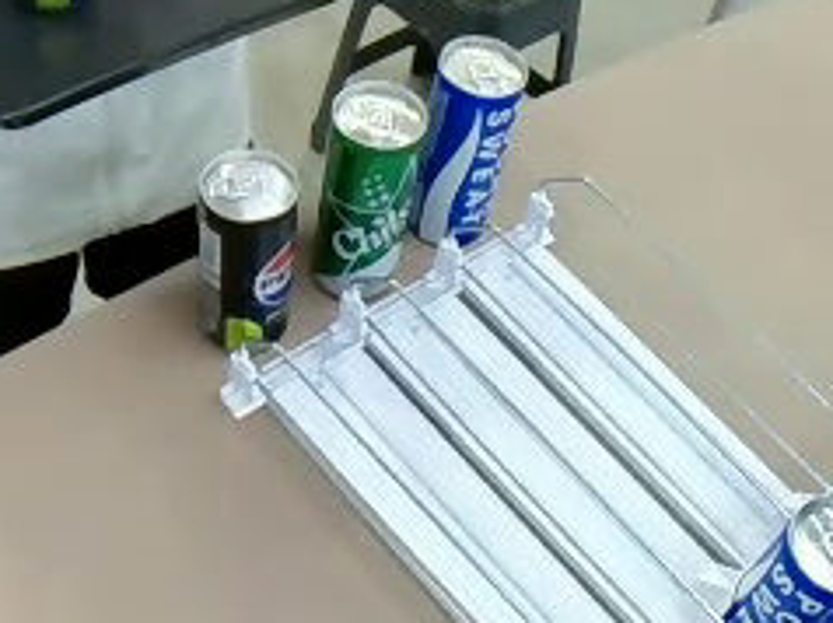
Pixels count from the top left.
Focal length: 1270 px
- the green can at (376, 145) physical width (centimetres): 5.0
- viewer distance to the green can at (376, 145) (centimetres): 64.1
